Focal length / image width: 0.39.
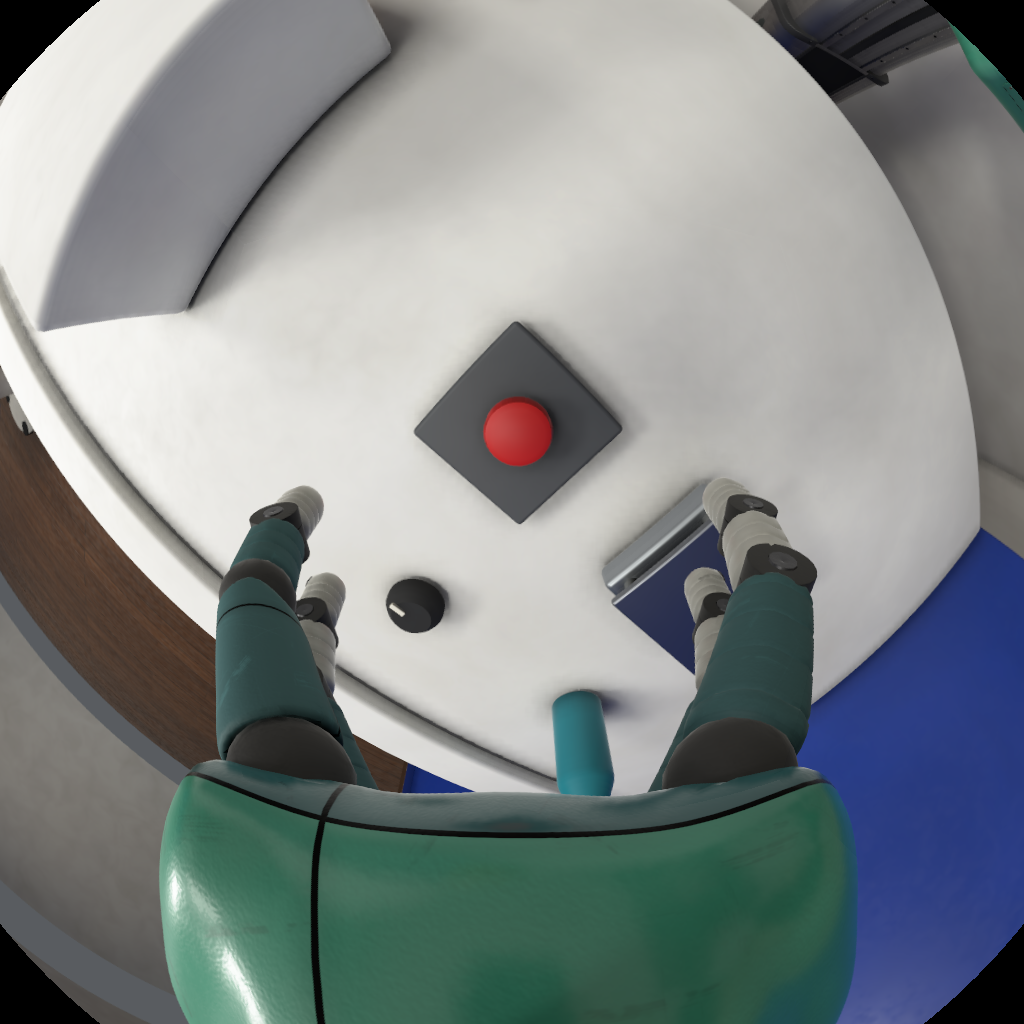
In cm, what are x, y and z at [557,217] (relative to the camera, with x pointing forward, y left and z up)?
(24.4, -3.5, 22.5)

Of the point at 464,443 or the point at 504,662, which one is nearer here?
the point at 464,443

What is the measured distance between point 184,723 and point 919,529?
405.9cm

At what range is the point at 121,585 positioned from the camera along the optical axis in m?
1.496

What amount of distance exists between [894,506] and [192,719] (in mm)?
3767

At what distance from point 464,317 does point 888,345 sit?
1.458 ft

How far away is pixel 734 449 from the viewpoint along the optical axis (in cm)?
32.1

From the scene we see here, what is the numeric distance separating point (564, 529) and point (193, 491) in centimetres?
40.6

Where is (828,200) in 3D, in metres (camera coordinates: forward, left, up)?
(0.206, -0.304, 0.299)

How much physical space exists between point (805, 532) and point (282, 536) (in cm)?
47.0

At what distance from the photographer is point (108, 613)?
1.621m

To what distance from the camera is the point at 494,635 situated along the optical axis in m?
0.413

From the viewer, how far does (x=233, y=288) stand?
0.844 feet

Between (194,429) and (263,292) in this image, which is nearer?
(263,292)

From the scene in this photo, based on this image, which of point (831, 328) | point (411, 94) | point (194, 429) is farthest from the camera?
point (194, 429)

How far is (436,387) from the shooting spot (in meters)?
0.304

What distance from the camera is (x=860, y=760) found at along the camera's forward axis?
362 mm

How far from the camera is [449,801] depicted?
0.033m

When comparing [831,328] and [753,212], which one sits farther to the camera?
[831,328]

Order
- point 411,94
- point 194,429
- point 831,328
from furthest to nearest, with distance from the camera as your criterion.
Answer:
1. point 194,429
2. point 831,328
3. point 411,94

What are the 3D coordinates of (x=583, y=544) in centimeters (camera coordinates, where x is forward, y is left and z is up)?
(36.4, -6.7, -3.0)

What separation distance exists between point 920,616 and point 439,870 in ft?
2.738

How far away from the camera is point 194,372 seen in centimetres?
28.8
